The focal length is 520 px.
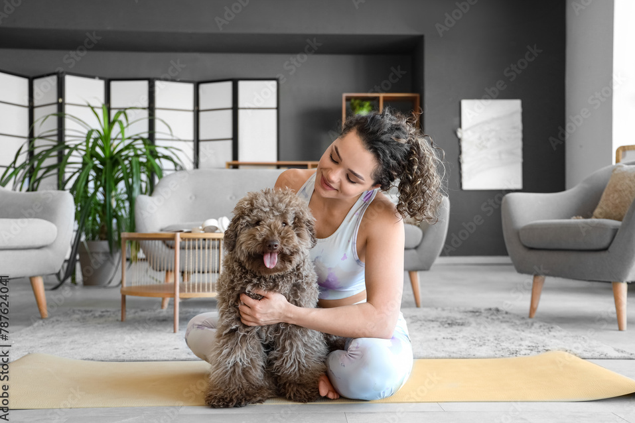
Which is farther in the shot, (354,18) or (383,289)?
(354,18)

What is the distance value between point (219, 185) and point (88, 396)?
2.86 m

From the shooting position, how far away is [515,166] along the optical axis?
6.45 m

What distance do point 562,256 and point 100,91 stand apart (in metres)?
6.42

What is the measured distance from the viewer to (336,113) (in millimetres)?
7373

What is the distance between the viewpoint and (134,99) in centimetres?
721

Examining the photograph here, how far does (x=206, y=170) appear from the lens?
442 cm

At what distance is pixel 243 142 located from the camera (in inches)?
289

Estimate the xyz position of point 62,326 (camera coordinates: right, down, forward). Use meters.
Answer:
(-1.31, 0.59, 2.66)

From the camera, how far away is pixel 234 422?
131cm

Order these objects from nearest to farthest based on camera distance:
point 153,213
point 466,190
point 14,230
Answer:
point 14,230
point 153,213
point 466,190

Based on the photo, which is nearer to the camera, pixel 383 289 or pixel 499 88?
pixel 383 289

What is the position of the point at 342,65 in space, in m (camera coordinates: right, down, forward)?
(0.35, -2.10, 7.42)

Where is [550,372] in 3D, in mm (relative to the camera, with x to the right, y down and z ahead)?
(813, 562, 1796)

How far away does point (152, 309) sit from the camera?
3.27 metres

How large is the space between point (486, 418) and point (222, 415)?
70 cm

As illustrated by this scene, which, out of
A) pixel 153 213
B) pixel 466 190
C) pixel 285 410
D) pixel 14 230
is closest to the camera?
pixel 285 410

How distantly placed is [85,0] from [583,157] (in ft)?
20.5

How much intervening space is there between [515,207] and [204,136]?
5.25 m

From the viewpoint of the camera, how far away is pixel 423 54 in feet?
21.6

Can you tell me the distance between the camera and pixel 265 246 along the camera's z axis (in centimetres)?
125

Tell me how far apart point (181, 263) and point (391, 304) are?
2.03 metres
